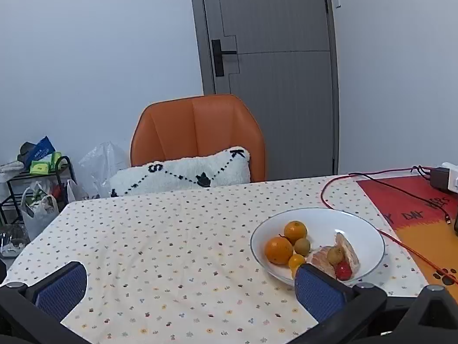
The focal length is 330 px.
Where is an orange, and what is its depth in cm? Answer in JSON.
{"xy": [278, 248], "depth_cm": 45.4}
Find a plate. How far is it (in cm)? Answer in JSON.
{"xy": [321, 223], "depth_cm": 52.2}
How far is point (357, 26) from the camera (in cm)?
141.5
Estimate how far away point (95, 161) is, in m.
1.947
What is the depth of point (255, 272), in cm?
46.8
